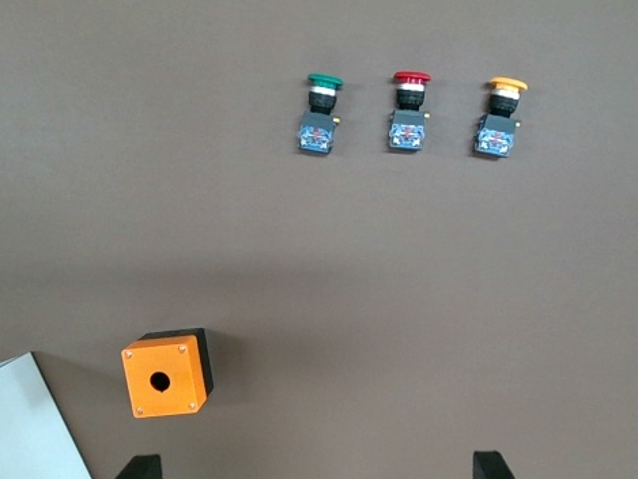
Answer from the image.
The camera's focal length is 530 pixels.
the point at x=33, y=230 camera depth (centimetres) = 62.4
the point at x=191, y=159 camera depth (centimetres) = 60.0
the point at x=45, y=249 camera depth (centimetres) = 62.6
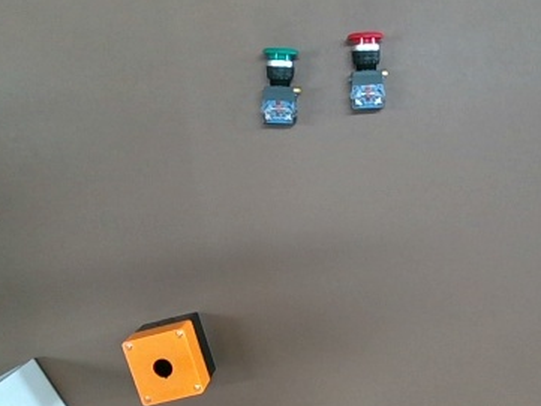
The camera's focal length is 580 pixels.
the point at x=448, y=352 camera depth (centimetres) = 65.9
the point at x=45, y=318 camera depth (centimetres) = 72.2
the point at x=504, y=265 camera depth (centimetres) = 63.9
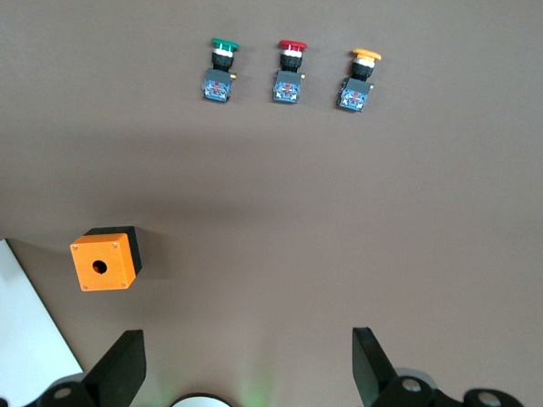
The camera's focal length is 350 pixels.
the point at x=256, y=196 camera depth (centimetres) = 55.0
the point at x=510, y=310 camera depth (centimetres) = 61.5
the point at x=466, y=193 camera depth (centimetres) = 55.1
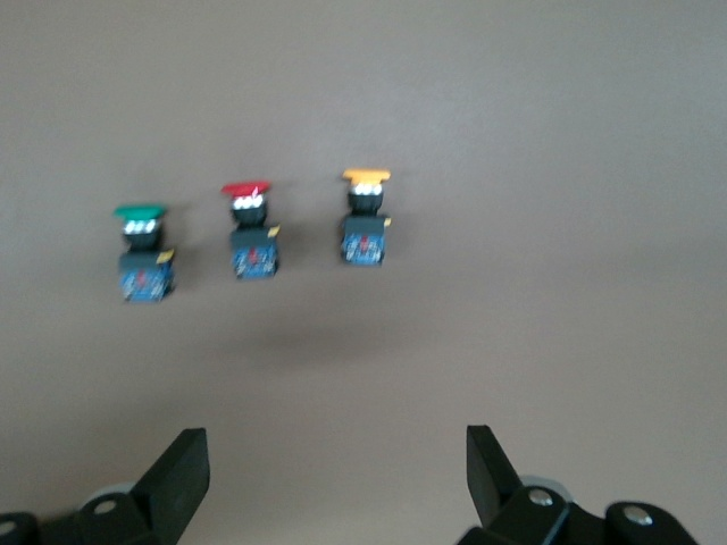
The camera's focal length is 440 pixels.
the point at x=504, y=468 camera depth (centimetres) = 11.8
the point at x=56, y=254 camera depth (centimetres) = 38.3
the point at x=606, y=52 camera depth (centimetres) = 37.0
